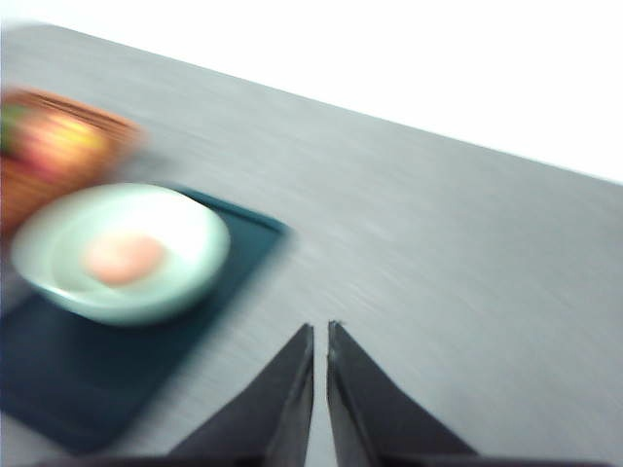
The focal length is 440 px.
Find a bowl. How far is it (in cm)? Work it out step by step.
Location: (186, 244)
Opposite edges: (85, 317), (152, 185)
Apparent span = √((152 - 85)² + (317 - 185)²) = 148 px
True span ≈ 12.6 cm
Depth = focal length × true span / apparent span = 440 × 12.6 / 148 = 37.5 cm
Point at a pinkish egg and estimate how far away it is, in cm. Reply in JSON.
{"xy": [123, 259], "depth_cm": 37.6}
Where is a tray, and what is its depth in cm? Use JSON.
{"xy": [89, 390], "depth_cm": 30.2}
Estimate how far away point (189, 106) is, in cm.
64.1
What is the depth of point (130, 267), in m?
0.372
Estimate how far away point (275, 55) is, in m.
0.698
